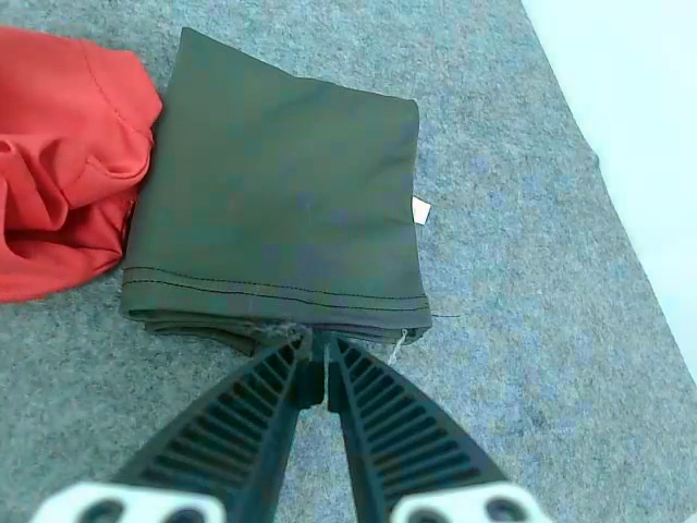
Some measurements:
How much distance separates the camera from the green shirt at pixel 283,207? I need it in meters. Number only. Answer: 0.256
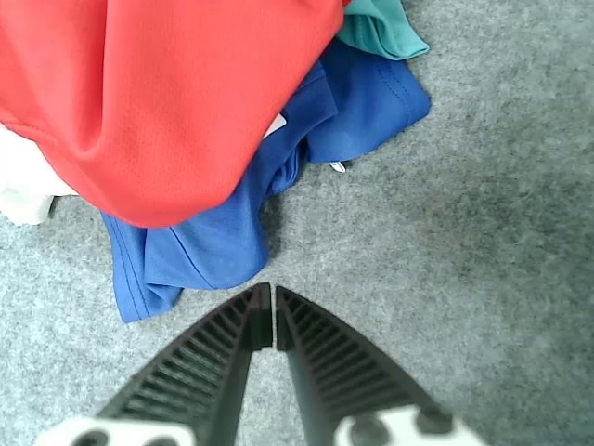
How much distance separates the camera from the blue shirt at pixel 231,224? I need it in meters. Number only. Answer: 0.225
